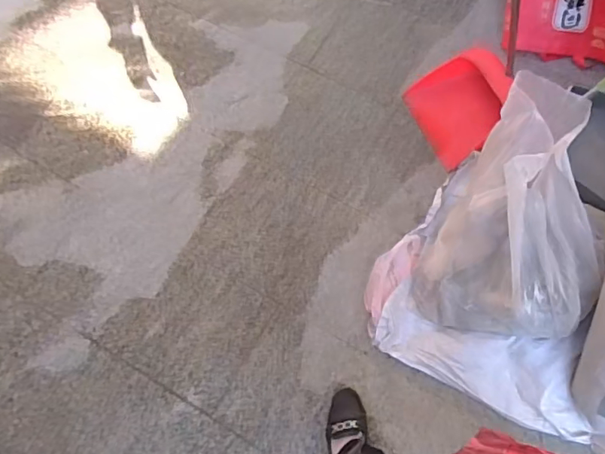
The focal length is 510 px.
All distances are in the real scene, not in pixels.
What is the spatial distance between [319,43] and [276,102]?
225mm

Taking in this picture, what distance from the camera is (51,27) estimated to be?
1704mm

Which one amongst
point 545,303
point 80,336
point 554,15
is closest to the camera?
point 545,303

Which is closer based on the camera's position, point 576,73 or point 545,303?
point 545,303

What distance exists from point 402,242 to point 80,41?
1.172m

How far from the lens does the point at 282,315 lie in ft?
4.246

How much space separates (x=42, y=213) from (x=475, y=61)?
3.977 feet

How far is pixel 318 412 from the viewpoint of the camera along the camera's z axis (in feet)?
4.003

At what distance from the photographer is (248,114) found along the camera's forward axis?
1457 mm

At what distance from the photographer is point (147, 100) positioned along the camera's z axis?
1532mm

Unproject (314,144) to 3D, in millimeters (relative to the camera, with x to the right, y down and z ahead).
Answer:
(43, -228, 1397)

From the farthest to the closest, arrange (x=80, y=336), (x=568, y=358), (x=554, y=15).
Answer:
(x=80, y=336) > (x=554, y=15) > (x=568, y=358)

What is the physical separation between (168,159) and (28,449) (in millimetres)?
764

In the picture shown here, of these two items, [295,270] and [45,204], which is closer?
[295,270]

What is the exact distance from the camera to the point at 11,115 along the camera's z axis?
1.615 m

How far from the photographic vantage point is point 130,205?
4.785ft

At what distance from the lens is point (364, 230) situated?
4.271 feet

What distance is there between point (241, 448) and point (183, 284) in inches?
16.61

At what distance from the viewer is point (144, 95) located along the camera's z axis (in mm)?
1540

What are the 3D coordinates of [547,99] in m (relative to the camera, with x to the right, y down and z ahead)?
(0.459, -0.238, 0.871)

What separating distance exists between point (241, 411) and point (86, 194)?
0.716m

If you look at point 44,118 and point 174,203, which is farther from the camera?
point 44,118

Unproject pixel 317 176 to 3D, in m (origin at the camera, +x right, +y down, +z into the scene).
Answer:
(0.050, -0.137, 1.369)
